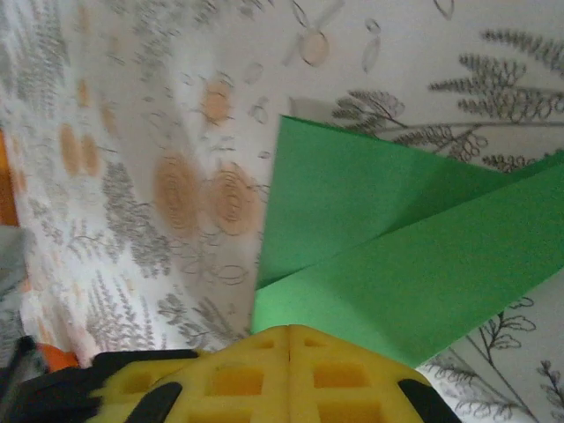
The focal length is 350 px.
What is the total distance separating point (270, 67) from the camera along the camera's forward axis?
0.110 metres

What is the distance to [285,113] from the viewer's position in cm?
10.9

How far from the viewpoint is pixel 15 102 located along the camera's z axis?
339 mm

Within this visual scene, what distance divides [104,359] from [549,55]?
157mm

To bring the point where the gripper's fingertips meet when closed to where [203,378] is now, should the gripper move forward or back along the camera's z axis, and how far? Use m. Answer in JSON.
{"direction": "back", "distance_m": 0.029}

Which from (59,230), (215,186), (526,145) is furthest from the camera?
(59,230)

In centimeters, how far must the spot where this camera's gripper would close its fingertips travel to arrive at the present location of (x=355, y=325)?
2.2

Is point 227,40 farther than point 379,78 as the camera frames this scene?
Yes

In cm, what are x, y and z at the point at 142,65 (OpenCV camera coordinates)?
(-6.8, -6.9, 16.3)

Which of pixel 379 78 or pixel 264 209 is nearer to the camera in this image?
pixel 379 78

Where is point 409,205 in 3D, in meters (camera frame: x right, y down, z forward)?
(0.031, -0.001, 0.086)

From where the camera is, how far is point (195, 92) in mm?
139

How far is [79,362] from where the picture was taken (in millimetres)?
351

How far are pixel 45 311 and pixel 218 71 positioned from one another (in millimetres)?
438

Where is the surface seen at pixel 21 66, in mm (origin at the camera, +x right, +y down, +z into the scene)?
(-232, -127, 300)

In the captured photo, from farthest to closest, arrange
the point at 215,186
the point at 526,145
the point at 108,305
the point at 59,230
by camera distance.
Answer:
1. the point at 59,230
2. the point at 108,305
3. the point at 215,186
4. the point at 526,145

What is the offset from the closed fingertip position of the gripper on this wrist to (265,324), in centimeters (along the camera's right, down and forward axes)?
(-0.8, 0.7, 3.6)

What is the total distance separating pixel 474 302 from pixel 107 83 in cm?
20.5

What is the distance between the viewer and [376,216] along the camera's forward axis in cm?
9.2

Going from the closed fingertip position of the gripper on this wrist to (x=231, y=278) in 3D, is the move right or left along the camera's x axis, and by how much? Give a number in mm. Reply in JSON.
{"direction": "left", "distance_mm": 24}

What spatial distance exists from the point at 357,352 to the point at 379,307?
0.024m

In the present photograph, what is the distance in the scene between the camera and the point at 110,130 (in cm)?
20.0

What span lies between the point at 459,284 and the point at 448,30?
0.187 feet

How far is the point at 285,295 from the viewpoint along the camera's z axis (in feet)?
0.393

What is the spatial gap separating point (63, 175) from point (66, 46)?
102mm

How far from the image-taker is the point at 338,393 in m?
0.059

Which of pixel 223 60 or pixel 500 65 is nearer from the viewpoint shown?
pixel 500 65
